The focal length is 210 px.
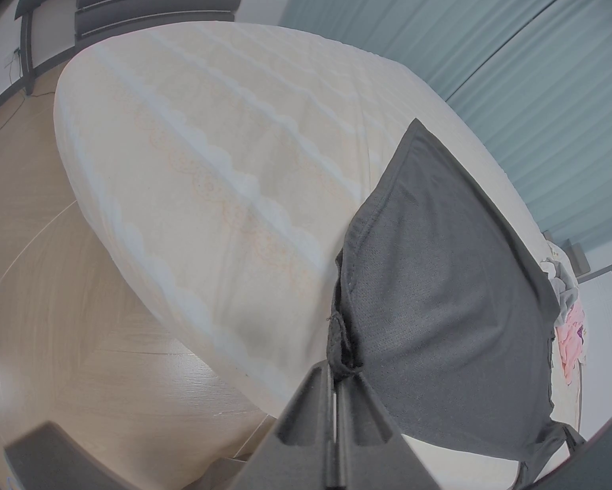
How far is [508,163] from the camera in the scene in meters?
0.99

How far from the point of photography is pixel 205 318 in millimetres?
103

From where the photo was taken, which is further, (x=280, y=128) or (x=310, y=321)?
(x=280, y=128)

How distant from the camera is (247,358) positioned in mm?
102

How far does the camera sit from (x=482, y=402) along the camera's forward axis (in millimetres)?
118

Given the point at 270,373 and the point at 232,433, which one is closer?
the point at 270,373

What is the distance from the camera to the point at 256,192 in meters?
0.14

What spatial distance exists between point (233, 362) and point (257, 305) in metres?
0.04

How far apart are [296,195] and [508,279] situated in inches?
13.60

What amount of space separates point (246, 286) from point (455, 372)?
0.579ft

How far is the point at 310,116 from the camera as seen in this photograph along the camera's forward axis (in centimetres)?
19.9

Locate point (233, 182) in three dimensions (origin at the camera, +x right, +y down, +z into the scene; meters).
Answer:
(-0.048, -0.041, 0.131)

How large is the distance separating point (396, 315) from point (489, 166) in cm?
86.5

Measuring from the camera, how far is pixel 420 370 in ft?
0.38

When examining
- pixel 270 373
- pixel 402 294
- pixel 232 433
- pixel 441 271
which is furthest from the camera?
pixel 232 433

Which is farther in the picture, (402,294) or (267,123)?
(267,123)

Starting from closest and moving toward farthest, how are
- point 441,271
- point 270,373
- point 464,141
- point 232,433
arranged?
point 270,373
point 441,271
point 232,433
point 464,141

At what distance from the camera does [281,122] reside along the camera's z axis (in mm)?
175

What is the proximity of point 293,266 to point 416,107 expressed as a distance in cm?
56.2

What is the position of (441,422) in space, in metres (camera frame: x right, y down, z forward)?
(0.100, 0.136, 0.102)

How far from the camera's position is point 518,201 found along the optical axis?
27.06 inches

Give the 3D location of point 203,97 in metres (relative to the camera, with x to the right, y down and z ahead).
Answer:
(-0.095, -0.130, 0.155)

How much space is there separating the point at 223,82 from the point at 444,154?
36.2 cm
